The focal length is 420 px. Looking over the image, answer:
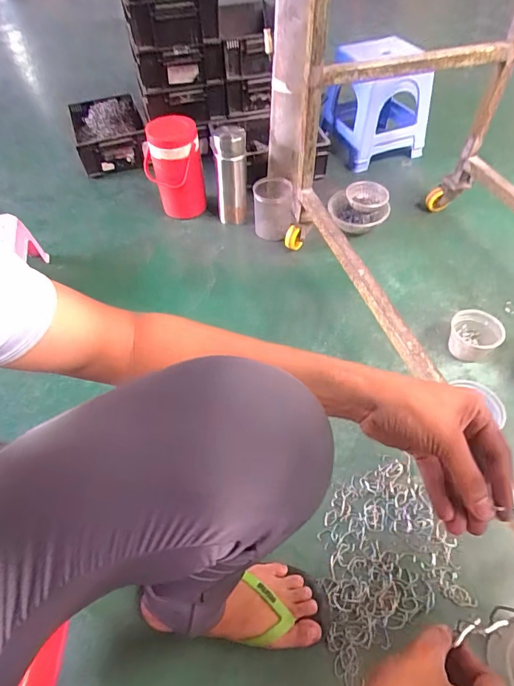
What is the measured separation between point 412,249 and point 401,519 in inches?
29.77

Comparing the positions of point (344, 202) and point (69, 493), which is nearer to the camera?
point (69, 493)

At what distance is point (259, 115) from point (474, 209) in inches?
29.21

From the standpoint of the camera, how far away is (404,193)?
4.347ft

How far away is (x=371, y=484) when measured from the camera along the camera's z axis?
752mm

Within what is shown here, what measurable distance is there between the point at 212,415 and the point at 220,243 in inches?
39.15

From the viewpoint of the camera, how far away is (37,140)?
1.545m

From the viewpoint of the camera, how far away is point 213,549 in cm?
24.2

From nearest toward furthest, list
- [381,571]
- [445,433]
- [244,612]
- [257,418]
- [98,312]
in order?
[257,418] → [445,433] → [98,312] → [244,612] → [381,571]

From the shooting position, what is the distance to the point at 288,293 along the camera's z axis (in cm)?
108.8

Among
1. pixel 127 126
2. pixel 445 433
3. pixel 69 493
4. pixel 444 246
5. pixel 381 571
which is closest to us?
pixel 69 493

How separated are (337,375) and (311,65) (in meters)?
0.756

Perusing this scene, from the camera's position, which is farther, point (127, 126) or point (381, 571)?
point (127, 126)

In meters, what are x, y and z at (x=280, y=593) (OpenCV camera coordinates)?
(0.035, 0.373, 0.625)

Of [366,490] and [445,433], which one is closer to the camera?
[445,433]

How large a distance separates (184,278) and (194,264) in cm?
5.3

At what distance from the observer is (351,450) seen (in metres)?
0.791

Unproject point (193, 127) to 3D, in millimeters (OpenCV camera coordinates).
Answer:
(-162, -551, 1072)

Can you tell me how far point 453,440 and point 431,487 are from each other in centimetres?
6.1

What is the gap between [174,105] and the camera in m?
1.294

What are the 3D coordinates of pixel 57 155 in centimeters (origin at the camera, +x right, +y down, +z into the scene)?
(-70.4, -66.2, 148.1)

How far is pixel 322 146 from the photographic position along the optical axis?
1.291 metres

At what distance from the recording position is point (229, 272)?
1.137 metres
